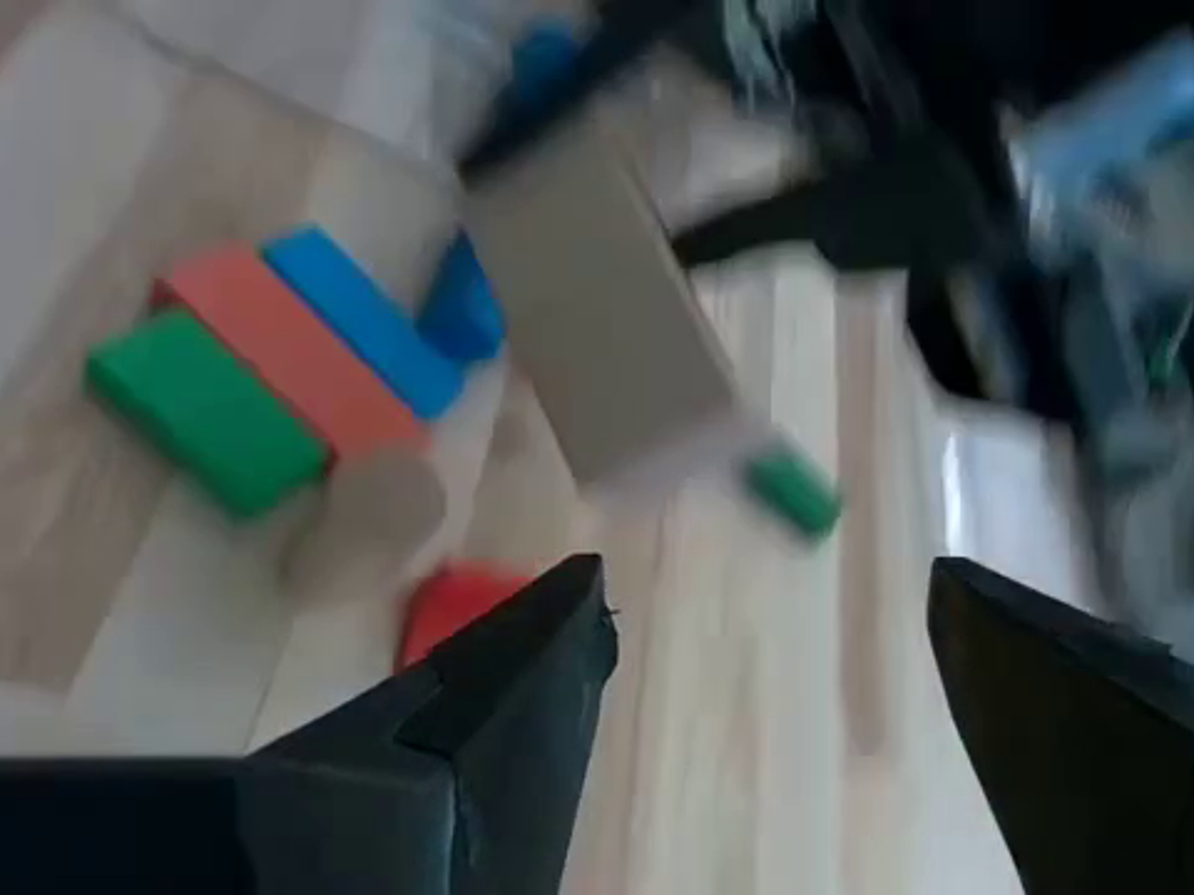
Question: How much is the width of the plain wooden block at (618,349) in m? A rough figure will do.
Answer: 0.03 m

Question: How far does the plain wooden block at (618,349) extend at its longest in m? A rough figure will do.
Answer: 0.06 m

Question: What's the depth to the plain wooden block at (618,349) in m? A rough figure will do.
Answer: 0.13 m

